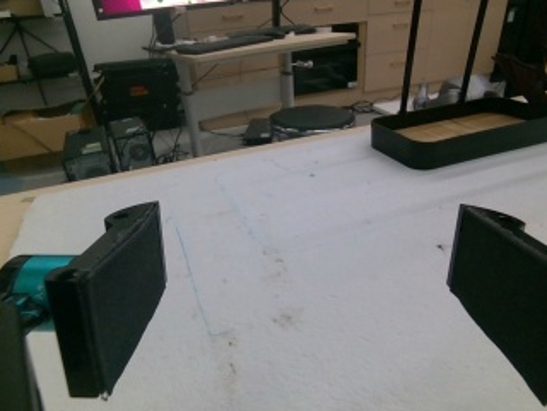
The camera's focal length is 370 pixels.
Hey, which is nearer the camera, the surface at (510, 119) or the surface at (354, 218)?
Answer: The surface at (354, 218)
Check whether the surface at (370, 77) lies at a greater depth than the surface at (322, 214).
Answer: Yes
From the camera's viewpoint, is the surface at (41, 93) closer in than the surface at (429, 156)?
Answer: No
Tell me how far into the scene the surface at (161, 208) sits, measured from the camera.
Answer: 13.8 inches
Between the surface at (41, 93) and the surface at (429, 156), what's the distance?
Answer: 119.1 inches
